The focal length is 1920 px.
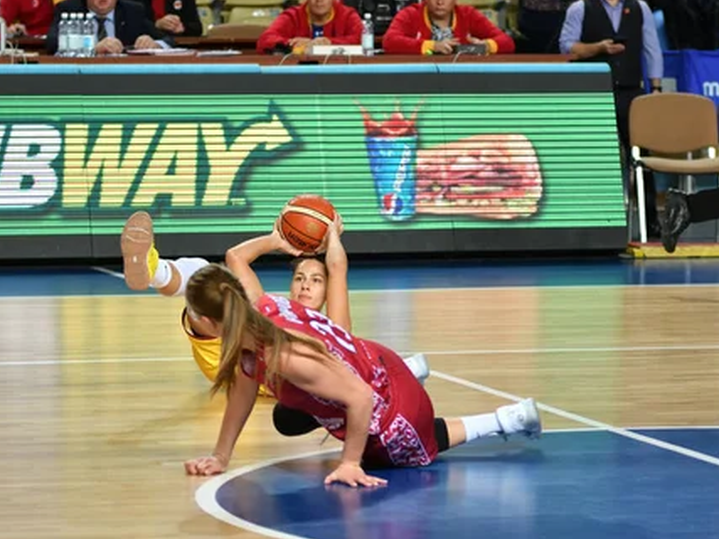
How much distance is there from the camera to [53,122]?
14166 mm

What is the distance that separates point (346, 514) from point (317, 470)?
786mm

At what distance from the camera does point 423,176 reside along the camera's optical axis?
14.6 meters

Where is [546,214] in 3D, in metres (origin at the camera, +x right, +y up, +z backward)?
(1.45, 0.42, -14.82)

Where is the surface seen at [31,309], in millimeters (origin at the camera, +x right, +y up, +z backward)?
(-2007, -242, -11712)

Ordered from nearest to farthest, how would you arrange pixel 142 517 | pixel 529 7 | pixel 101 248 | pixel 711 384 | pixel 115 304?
pixel 142 517, pixel 711 384, pixel 115 304, pixel 101 248, pixel 529 7

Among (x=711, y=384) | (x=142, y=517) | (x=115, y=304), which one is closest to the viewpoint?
(x=142, y=517)

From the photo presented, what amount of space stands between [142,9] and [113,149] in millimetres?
2092

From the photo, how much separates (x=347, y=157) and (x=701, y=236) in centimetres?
397

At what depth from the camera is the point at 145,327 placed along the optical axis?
10.9 meters

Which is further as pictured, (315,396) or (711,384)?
(711,384)

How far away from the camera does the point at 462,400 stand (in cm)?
829

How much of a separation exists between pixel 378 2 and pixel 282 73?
2264 mm

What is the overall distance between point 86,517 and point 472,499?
4.01 feet

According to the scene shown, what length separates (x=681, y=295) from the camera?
40.9 ft

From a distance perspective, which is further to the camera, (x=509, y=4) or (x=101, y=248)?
(x=509, y=4)

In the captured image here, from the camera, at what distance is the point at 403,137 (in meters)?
14.6

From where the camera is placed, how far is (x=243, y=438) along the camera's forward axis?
7.39 metres

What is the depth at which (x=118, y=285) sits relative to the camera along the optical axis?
513 inches

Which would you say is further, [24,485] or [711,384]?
[711,384]

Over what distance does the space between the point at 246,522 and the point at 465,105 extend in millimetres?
9249

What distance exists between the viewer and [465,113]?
48.3 feet

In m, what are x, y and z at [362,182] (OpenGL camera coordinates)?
(0.03, 0.66, -14.50)
